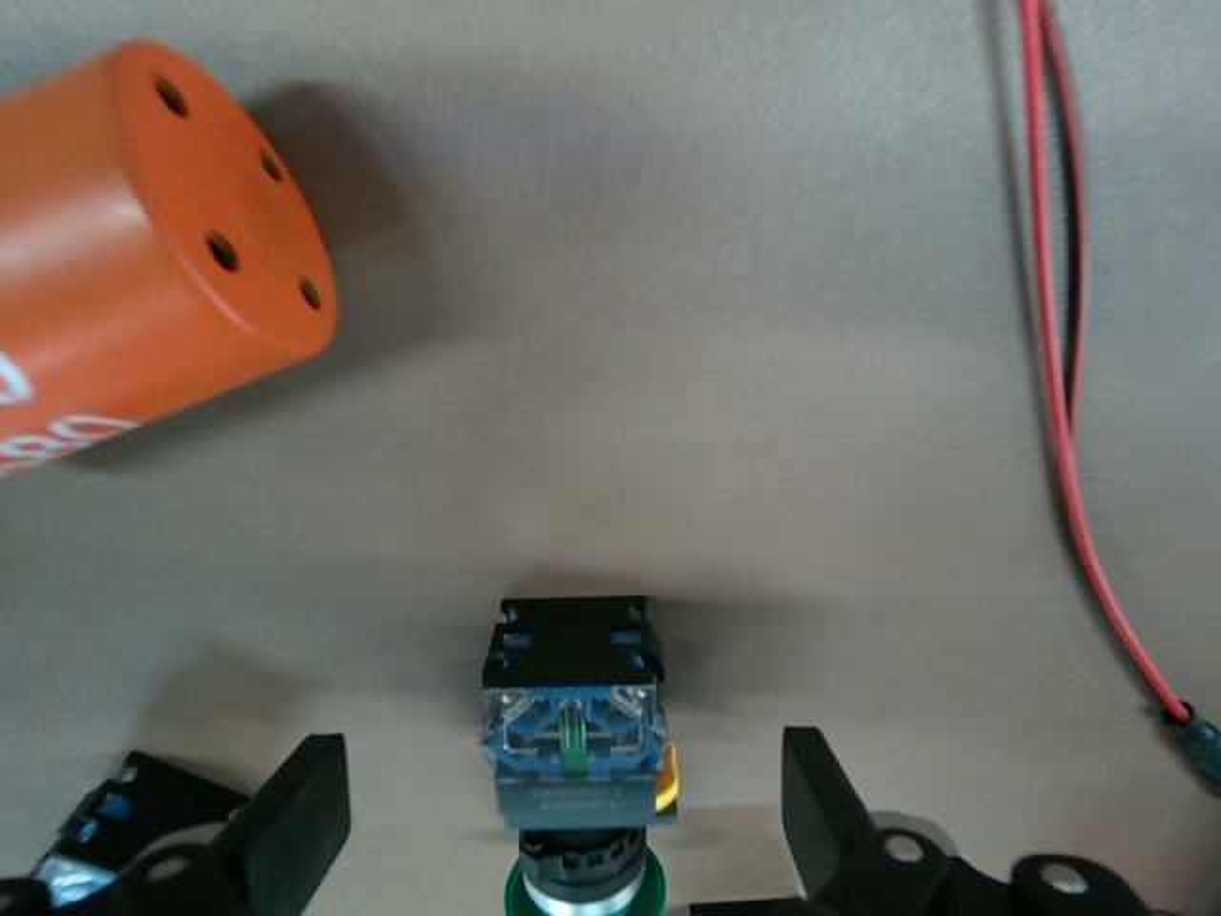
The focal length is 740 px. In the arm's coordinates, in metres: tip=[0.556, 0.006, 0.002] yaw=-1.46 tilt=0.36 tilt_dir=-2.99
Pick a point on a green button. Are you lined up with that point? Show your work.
Green button: at (571, 752)
Where the gripper would land: (570, 745)
Offset right in the picture ≈ 0.001 m
Offset up in the picture ≈ 0.017 m
Picture right, in the arm's axes = (cos(yaw), sin(yaw)) = (cos(-1.46), sin(-1.46)) = (0.111, -0.994)
Picture up, in the arm's axes = (-sin(yaw), cos(yaw)) = (0.994, 0.111)
Move = offset right × picture right + offset up × picture up = 0.001 × (0.111, -0.994) + 0.017 × (0.994, 0.111) = (0.017, 0.001) m
New position = tip + move = (0.556, 0.006) + (0.017, 0.001) = (0.573, 0.007) m
Distance to move = √(0.017² + 0.001²) = 0.017 m
Lined up (within 0.02 m)? 0.017 < 0.02, so yes
